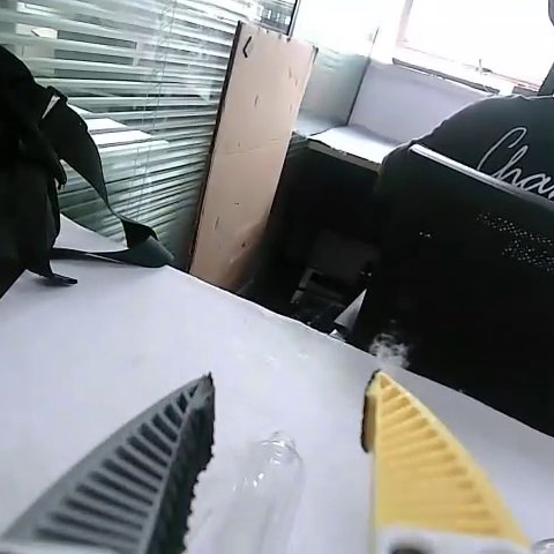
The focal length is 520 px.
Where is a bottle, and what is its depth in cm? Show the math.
Position in the image: (251, 522)
Endpoints: (231, 490), (291, 528)
Size in the image = sqrt((291 - 231)^2 + (528 - 490)^2) = 71 px
Physical size: about 4.2 cm
Distance = focal length * physical size / size in the image = 520 * 4.2 / 71 = 30.8 cm
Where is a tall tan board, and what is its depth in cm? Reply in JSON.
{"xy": [269, 69], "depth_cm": 109.4}
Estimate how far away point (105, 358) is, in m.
0.406
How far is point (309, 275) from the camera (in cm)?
194.9
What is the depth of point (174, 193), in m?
0.989
